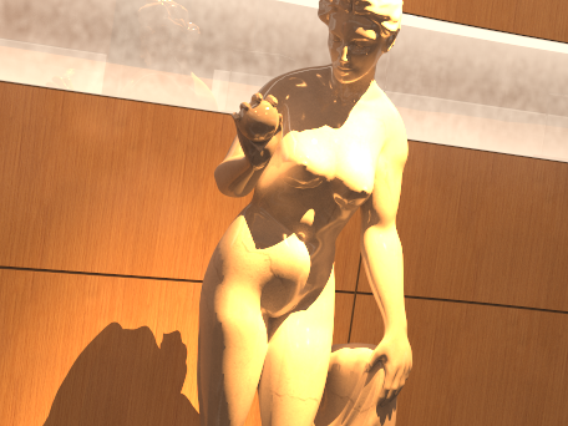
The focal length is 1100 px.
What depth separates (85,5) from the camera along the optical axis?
308cm

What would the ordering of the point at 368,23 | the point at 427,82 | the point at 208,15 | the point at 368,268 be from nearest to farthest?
the point at 368,23
the point at 368,268
the point at 208,15
the point at 427,82

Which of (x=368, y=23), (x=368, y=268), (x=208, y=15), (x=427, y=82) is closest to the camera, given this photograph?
(x=368, y=23)

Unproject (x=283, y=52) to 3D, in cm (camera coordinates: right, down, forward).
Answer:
(0, -49, 339)

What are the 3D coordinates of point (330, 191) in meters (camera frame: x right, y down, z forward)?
(0.12, -0.05, 2.76)

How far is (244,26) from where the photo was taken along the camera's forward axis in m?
3.32

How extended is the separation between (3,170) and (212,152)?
0.64 meters

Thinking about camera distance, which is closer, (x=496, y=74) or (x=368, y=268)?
(x=368, y=268)

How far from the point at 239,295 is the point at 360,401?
1.37 feet

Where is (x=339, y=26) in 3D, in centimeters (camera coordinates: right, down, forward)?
(13, -45, 266)

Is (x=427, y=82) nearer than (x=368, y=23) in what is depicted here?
No

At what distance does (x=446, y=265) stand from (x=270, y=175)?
3.86 feet

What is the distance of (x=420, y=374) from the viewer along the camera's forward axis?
376 centimetres

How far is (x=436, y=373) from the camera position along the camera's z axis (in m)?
3.79

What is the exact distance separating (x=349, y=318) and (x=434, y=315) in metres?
0.32

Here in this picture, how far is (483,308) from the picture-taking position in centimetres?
382

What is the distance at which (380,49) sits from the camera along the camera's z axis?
272 cm

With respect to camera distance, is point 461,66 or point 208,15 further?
point 461,66

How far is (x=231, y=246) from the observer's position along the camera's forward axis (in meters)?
2.77

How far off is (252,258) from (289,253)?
9 centimetres

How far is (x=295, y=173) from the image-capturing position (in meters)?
2.70

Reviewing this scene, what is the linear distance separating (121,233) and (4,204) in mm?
358

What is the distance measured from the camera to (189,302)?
335 cm
